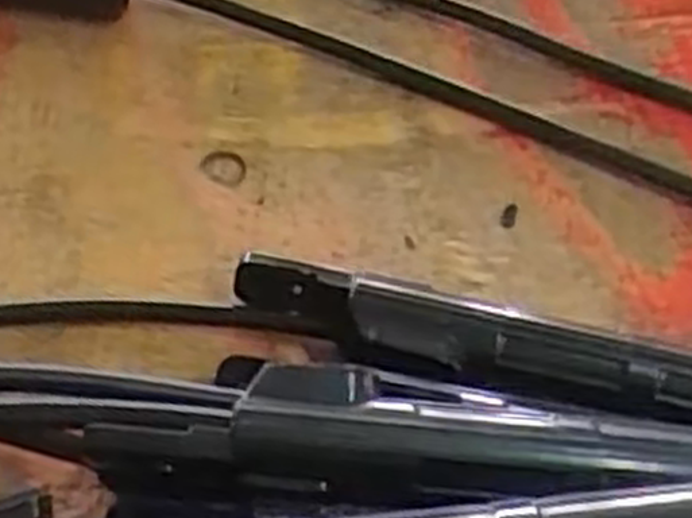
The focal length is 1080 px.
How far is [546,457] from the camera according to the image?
1.033 ft

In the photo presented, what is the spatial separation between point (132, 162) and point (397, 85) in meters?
0.121

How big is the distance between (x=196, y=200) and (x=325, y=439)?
14.7 cm

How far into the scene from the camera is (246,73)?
1.516ft

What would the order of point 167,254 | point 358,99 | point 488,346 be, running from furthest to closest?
point 358,99
point 167,254
point 488,346

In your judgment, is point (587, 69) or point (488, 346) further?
point (587, 69)

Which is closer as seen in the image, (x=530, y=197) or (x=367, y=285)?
(x=367, y=285)

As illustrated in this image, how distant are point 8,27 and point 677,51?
0.306 metres

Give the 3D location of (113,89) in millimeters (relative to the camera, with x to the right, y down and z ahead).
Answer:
(-100, -73, 453)

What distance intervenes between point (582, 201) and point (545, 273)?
0.040 m

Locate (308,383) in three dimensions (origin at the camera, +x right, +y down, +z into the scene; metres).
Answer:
(-0.011, 0.035, 0.308)

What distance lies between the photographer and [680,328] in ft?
1.375

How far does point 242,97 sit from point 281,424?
0.191m

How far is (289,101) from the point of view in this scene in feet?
1.491

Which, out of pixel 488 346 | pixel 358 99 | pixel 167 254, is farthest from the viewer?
pixel 358 99

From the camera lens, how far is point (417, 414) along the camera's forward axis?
0.315 meters

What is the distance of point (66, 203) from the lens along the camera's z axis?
1.345 ft

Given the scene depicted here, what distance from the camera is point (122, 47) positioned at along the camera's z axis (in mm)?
468

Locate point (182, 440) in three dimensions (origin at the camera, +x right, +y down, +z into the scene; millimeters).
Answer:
(-45, 50, 298)

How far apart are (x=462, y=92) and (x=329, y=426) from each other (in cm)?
20.5

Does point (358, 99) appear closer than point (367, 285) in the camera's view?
No

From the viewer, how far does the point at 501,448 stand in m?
0.314

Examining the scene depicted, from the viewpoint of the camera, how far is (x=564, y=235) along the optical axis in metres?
0.430
